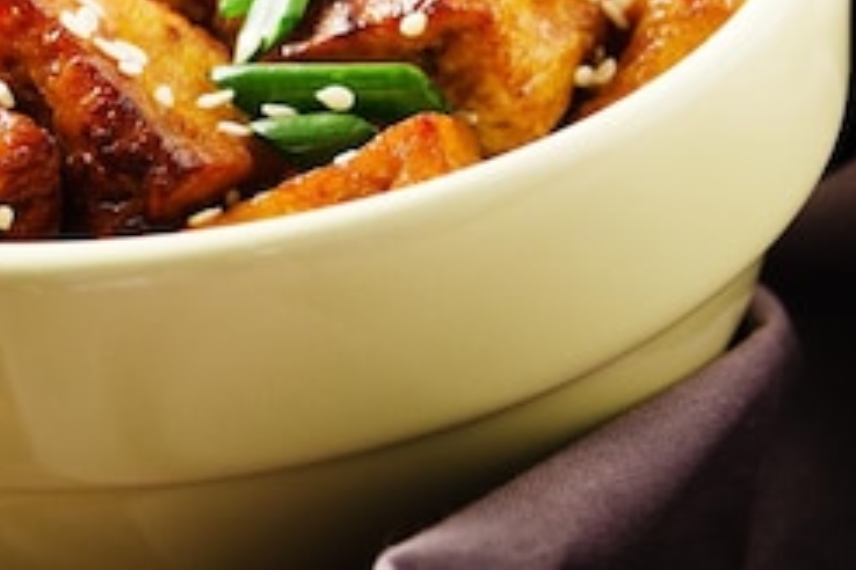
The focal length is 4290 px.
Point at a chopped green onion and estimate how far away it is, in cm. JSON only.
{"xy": [332, 88], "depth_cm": 42.4}
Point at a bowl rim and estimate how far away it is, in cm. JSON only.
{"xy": [165, 248], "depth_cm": 38.9}
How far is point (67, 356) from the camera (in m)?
0.392
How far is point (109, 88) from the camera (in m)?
0.417
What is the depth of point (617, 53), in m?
0.443
